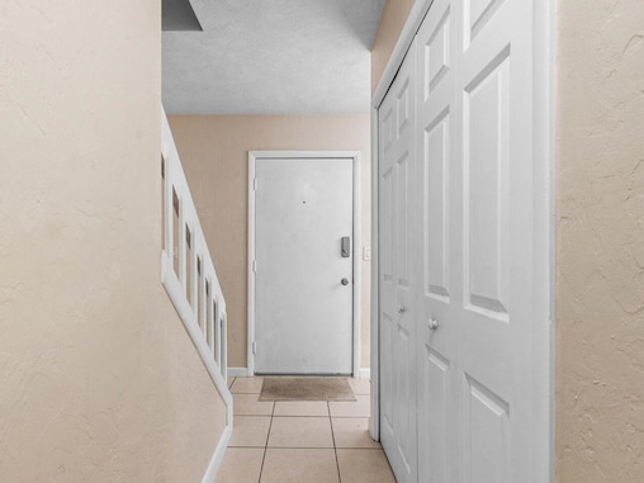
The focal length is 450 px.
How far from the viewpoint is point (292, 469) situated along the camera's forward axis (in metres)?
2.34

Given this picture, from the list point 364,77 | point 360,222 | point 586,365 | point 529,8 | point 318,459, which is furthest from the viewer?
point 360,222

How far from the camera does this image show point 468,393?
49.3 inches

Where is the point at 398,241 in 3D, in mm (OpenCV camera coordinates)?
(355, 1, 2119)

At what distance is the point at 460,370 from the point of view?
4.27ft

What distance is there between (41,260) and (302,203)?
3507 millimetres

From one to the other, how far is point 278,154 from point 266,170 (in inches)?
7.3

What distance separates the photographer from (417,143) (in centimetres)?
175

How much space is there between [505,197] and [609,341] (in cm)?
43

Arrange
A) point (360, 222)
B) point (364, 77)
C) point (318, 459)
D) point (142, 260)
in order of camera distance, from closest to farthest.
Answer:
point (142, 260) → point (318, 459) → point (364, 77) → point (360, 222)

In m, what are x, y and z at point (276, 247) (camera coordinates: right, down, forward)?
(-0.43, 0.06, 4.21)

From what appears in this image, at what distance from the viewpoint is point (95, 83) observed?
39.4 inches

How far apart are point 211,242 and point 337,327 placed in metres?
1.43

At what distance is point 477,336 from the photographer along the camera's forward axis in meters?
1.19

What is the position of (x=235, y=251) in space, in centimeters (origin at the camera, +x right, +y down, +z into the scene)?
(-82, 10, 421)

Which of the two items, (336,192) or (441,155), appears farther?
(336,192)

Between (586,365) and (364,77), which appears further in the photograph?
(364,77)

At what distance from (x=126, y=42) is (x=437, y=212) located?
1054 millimetres

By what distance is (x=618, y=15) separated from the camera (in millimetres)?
701

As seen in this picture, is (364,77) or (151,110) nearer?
(151,110)

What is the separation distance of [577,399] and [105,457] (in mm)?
1013

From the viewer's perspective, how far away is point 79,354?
0.91 meters

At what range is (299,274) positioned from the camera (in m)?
4.22
